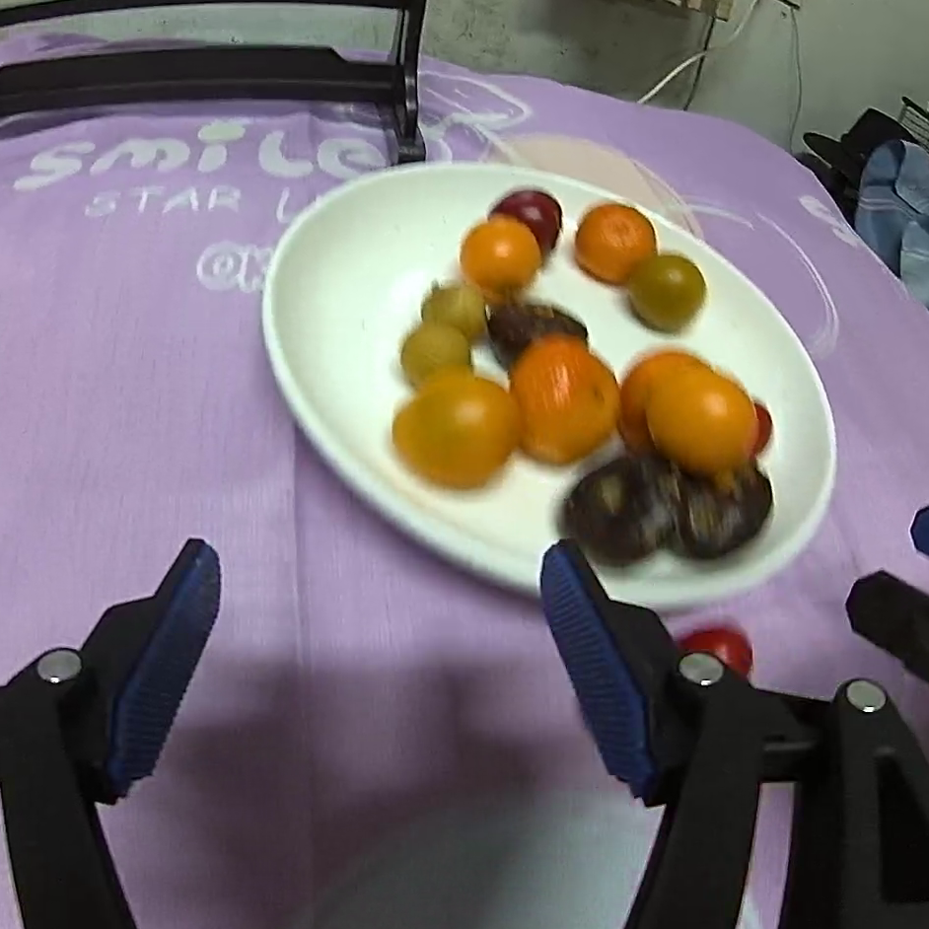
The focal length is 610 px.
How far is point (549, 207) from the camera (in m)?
0.29
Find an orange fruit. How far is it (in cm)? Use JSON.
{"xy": [566, 391], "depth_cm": 19.7}
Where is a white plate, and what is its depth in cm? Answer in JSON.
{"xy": [353, 270], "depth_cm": 26.9}
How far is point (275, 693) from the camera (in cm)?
15.5
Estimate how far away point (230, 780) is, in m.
0.14
